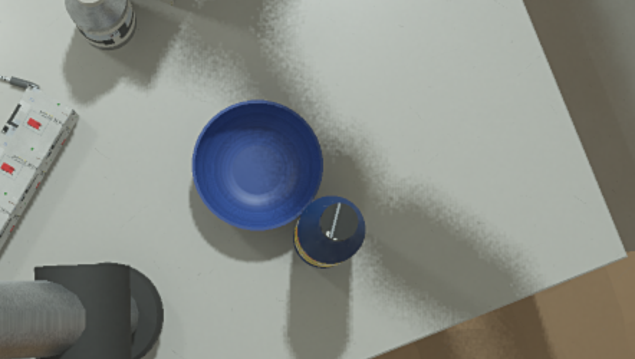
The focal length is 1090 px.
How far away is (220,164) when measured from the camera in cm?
110.2

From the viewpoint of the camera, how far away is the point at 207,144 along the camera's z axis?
1.09m

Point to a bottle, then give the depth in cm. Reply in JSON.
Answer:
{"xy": [101, 9], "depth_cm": 101.2}

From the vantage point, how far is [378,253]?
3.631 feet

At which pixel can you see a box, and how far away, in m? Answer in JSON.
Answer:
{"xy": [6, 178], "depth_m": 1.056}

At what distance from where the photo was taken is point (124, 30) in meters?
1.07

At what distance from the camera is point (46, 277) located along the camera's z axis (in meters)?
0.88

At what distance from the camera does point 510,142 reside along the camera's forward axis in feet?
3.70

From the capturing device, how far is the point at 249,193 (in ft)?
3.62

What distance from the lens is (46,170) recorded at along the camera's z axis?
3.592ft
